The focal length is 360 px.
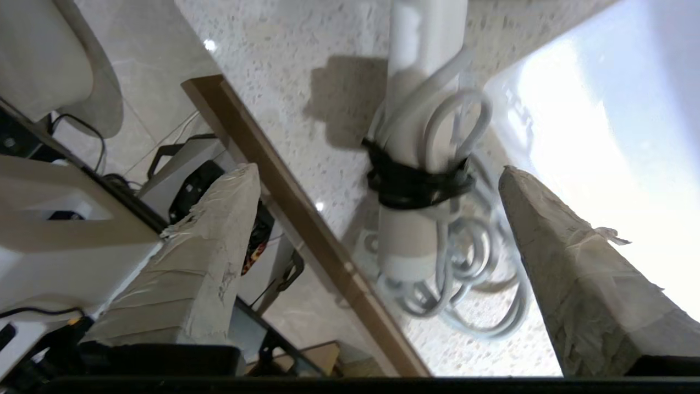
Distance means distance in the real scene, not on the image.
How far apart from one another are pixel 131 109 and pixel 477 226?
1466mm

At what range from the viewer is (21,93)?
3.763 feet

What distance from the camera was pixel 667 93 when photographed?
0.626 ft

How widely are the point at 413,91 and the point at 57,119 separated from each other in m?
1.717

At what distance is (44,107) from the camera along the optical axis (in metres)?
1.213

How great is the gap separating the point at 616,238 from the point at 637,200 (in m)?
0.026

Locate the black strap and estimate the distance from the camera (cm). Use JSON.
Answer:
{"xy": [415, 182], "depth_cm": 17.7}

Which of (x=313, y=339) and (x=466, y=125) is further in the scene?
(x=313, y=339)

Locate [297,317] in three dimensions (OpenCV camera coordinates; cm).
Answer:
(-20.7, 46.9, 139.6)

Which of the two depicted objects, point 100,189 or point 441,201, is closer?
point 441,201

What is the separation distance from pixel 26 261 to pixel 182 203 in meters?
0.830

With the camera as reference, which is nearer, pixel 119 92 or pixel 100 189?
pixel 100 189

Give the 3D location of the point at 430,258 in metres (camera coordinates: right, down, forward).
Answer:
(0.045, 0.035, 0.201)

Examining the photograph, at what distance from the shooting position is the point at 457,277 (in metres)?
0.223

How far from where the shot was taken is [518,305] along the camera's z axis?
0.742 ft

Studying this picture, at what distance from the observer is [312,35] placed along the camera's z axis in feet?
0.763

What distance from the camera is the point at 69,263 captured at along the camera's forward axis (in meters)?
0.338

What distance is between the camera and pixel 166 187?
1062 millimetres
